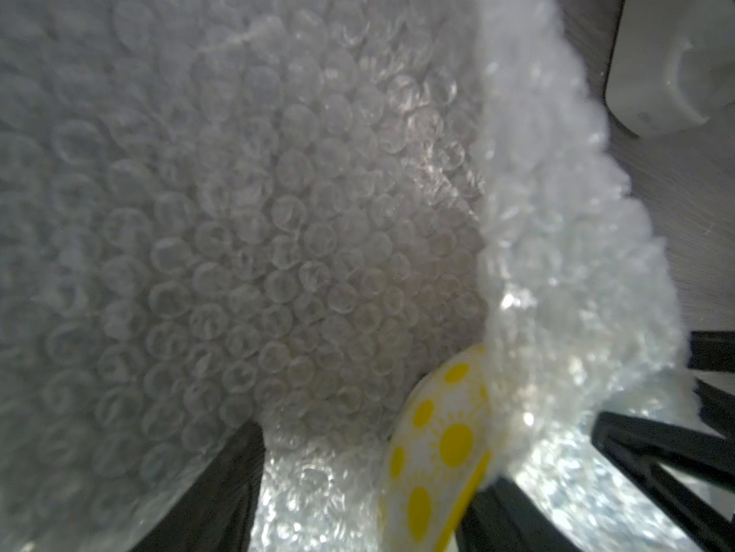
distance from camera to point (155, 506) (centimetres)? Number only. 8.2
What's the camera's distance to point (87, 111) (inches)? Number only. 2.4
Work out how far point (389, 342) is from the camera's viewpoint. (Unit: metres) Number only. 0.113
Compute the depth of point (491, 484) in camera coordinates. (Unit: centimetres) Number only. 7.2
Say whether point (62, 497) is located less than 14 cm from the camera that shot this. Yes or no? yes
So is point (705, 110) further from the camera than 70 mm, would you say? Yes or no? yes
